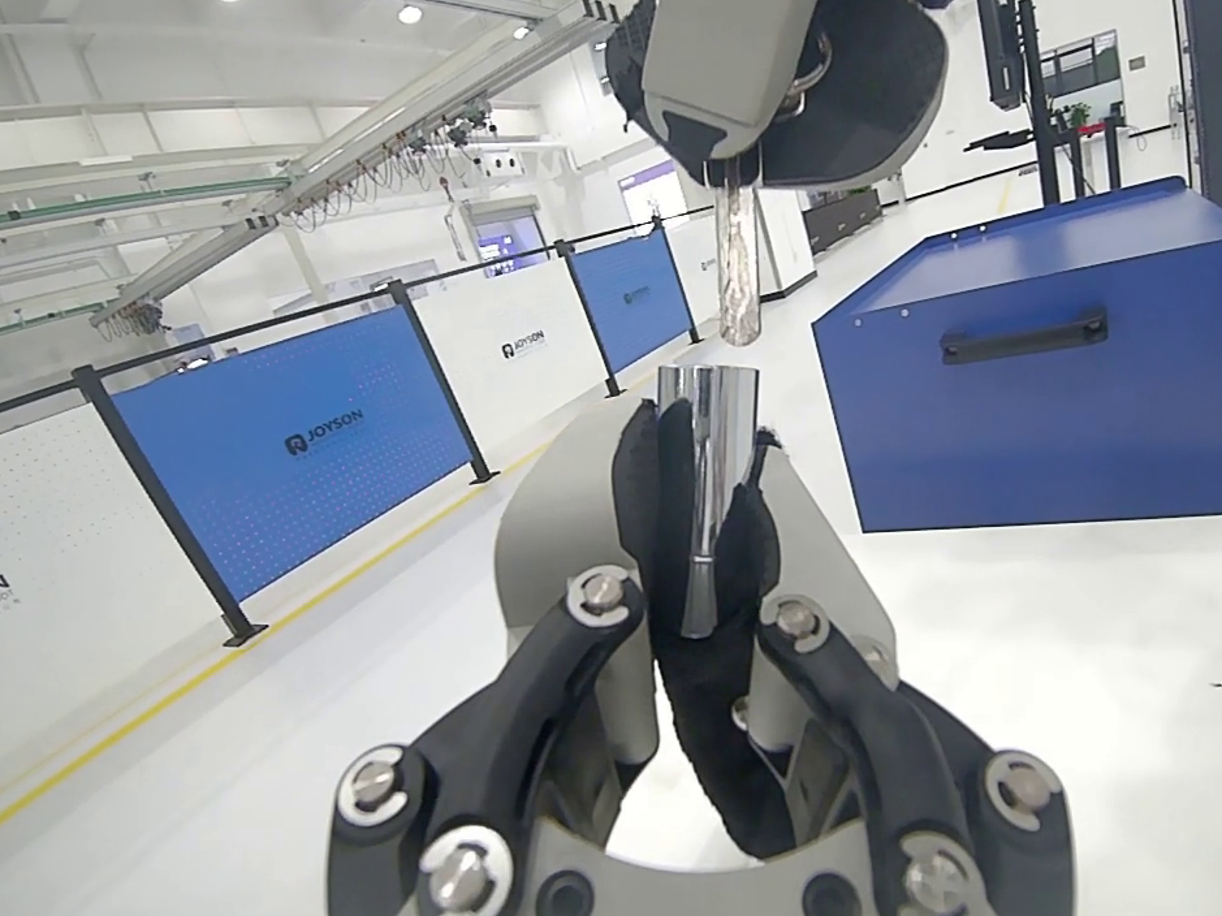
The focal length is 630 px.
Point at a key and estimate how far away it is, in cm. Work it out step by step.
Location: (738, 267)
Edge pixels: (734, 187), (740, 346)
Apparent span = sqrt((740 - 734)**2 + (346 - 187)**2) = 159 px
True span ~ 2.9 cm
Depth = focal length * true span / apparent span = 630 * 2.9 / 159 = 11.5 cm
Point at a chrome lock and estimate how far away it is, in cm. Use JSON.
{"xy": [712, 457], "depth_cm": 11.5}
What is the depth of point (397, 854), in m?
0.065
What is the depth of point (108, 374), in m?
2.332
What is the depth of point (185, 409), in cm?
247.9
